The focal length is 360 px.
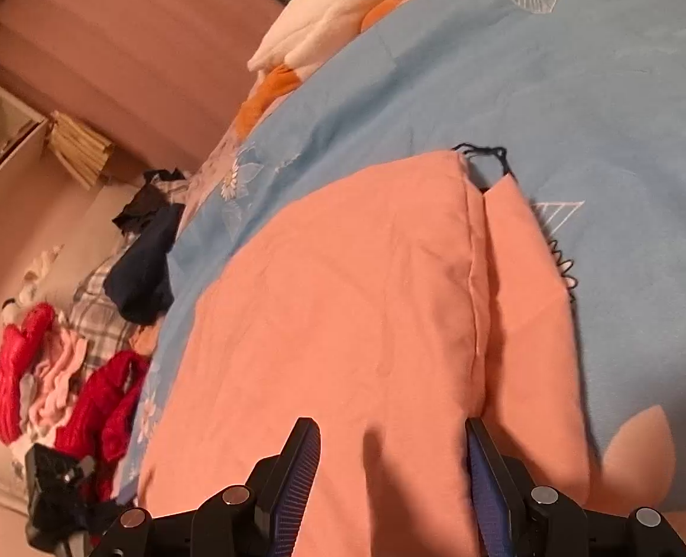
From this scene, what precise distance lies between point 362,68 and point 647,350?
1.347 feet

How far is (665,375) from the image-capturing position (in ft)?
0.247

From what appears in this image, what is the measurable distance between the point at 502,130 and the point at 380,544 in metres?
0.237

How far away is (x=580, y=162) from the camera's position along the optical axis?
0.479 ft

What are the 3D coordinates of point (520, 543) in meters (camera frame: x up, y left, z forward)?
(-0.053, -0.035, 0.052)

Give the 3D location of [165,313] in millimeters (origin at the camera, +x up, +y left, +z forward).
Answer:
(-68, 412, 762)

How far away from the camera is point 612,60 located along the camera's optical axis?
0.536 feet

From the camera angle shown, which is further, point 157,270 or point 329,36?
point 157,270

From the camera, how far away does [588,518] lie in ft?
0.177

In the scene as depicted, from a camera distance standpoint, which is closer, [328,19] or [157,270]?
[328,19]

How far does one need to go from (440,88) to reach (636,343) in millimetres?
301

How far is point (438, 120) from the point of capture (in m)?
0.280

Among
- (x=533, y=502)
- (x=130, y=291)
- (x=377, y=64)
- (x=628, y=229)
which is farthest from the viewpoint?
(x=130, y=291)

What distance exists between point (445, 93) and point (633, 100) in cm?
18.4

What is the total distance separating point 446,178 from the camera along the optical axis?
17.4 cm

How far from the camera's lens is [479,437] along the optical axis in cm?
8.9

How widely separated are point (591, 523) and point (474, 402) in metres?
0.056

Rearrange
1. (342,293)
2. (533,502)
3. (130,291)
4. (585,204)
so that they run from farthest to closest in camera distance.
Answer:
1. (130,291)
2. (342,293)
3. (585,204)
4. (533,502)

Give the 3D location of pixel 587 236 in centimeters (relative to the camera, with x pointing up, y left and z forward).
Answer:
(2.1, -9.9, 12.4)

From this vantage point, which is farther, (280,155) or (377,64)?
(280,155)

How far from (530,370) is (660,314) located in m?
0.051

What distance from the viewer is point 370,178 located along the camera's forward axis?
0.740ft

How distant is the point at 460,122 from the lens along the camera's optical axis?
0.833 ft
